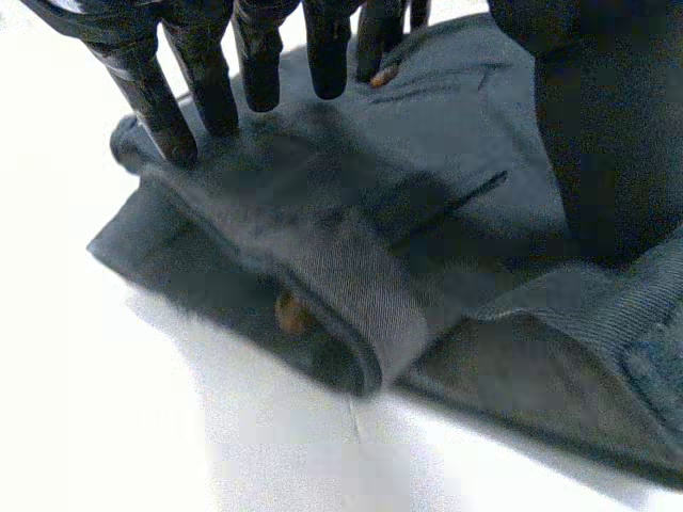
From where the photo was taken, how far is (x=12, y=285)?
0.642ft
